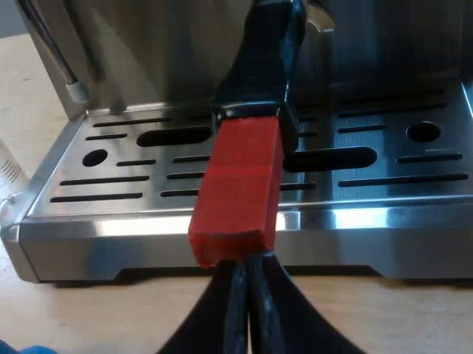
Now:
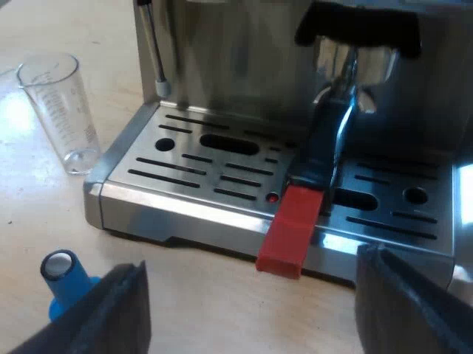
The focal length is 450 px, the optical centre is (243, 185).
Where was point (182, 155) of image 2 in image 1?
[117, 164]
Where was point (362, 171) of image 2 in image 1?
[347, 122]
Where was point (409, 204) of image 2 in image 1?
[417, 145]
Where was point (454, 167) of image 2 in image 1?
[464, 86]
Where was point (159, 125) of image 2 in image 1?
[86, 138]
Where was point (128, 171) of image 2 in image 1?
[51, 200]
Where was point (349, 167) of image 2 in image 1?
[330, 122]
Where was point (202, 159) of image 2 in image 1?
[143, 162]
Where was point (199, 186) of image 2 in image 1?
[141, 195]
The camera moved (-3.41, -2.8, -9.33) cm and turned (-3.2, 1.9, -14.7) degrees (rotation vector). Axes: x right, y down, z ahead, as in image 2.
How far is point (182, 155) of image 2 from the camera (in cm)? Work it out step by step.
In image 1: (117, 164)
Lens distortion: small
Without the rotation = (117, 164) rotated by (3.2, -1.9, 14.7) degrees = (113, 105)
Shift in x = 113 - 182 = -69 px
Pixels from centre = 113 - 243 = -130 px
Depth = (focal length * move right - pixels from centre * move ahead) / shift = (450 * (-3.41) - (-130) * (-9.33)) / (-69) = (-1534.5 - 1212.9) / (-69) = -2747.4 / (-69) = 39.8 cm
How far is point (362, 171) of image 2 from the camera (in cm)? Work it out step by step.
In image 1: (347, 122)
Lens distortion: small
Without the rotation = (347, 122) rotated by (3.2, -1.9, 14.7) degrees = (348, 124)
Shift in y = 124 - 171 = -47 px
Pixels from centre = 124 - 185 = -61 px
Depth = (focal length * move down - pixels from centre * move ahead) / shift = (450 * (-2.8) - (-61) * (-9.33)) / (-47) = (-1260 - 569.13) / (-47) = -1829.13 / (-47) = 38.9 cm
